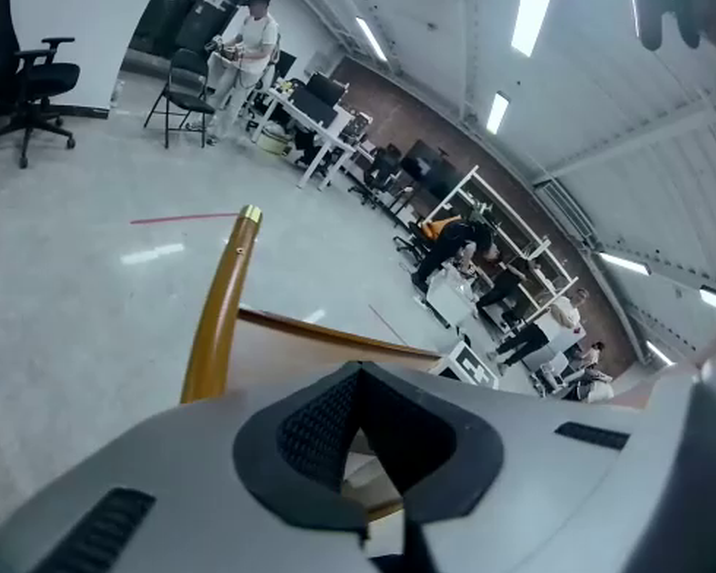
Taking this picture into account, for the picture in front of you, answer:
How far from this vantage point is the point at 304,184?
8.325ft

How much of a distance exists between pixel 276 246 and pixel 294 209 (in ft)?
2.35

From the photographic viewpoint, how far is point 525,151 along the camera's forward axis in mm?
2928

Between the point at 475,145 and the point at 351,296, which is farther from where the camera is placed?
the point at 475,145

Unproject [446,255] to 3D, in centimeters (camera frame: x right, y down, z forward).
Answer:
(116.6, -39.6, 278.9)

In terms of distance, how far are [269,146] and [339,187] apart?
1.45 meters

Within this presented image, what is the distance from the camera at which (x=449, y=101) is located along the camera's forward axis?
3.50 meters

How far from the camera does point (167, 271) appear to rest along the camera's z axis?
86.8cm

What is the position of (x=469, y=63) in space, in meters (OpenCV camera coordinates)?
(1.542, -2.928, 1.912)

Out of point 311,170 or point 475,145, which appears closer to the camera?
point 311,170

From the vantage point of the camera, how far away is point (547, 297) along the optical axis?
12.201ft

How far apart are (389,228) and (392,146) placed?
4.884 ft

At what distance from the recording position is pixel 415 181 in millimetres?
4202

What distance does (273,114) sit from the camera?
263.6cm

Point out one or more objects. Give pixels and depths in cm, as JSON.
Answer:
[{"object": "pole", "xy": [218, 309], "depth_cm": 15.8}]

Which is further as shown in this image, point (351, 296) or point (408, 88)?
point (408, 88)

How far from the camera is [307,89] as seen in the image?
2.10 meters

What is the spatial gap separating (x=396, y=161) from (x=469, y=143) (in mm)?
1759
